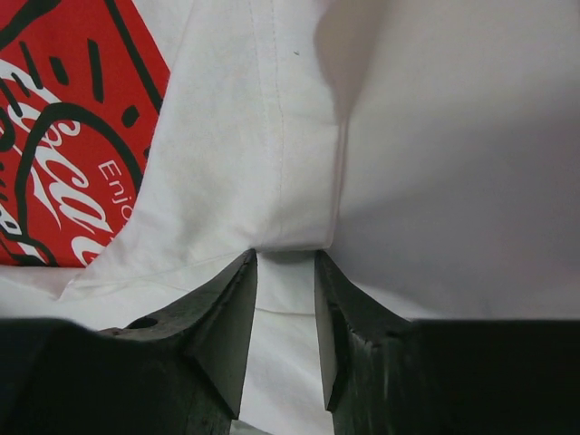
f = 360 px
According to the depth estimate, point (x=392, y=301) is 5.7 inches from the camera.
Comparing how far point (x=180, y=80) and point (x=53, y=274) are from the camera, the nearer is point (x=180, y=80).
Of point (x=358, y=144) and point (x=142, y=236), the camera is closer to point (x=358, y=144).
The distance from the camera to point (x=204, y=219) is 6.1 inches.
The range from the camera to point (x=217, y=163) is 5.5 inches.
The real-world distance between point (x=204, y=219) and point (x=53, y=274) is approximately 6.0 inches.
